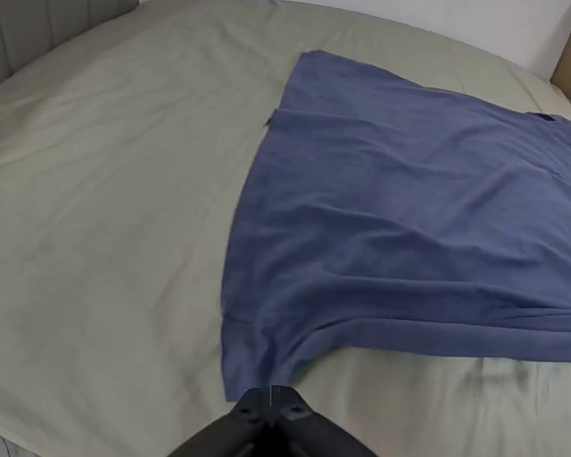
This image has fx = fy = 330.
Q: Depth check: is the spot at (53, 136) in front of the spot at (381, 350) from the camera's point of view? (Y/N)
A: N
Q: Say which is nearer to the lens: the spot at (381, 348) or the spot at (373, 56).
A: The spot at (381, 348), it seems.
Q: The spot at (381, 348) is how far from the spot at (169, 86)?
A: Estimated: 39.8 centimeters.
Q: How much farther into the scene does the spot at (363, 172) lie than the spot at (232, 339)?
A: I'd say 12.5 centimeters.
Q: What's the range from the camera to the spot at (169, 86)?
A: Close to 40.4 centimeters.
